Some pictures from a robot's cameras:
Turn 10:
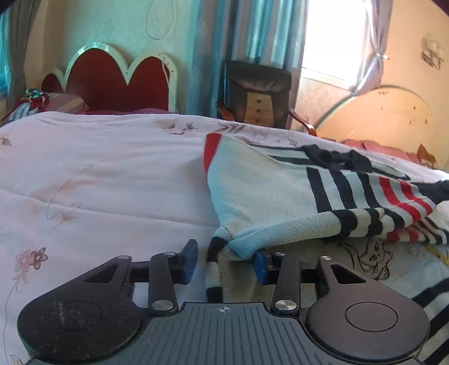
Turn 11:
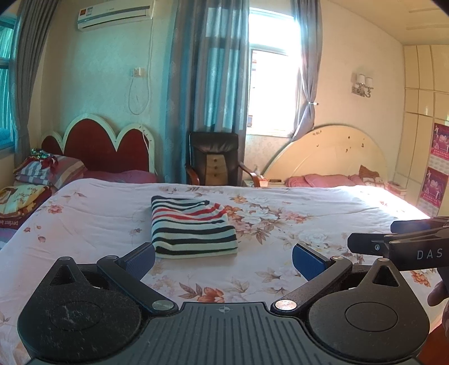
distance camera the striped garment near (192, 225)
592mm
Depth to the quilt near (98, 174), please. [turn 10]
237mm
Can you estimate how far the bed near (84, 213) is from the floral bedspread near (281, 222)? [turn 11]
722mm
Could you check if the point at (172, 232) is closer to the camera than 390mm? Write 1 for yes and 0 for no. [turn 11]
0
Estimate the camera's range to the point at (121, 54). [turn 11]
1668mm
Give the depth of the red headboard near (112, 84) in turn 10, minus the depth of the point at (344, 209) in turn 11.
617mm
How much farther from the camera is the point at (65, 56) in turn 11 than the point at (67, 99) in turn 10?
396mm
